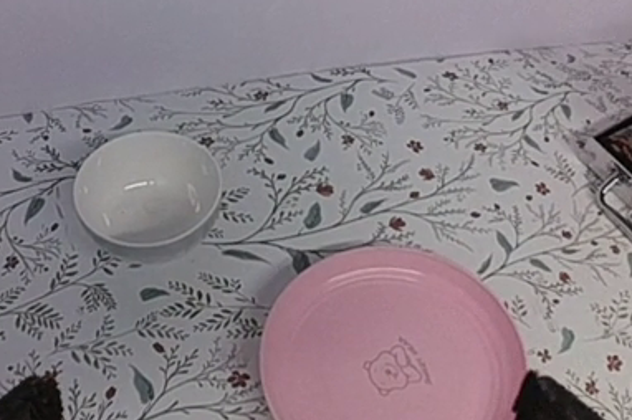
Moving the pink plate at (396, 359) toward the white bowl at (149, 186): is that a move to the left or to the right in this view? left
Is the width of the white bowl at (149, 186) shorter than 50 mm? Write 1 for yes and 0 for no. 0
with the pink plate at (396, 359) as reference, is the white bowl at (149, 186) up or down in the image up
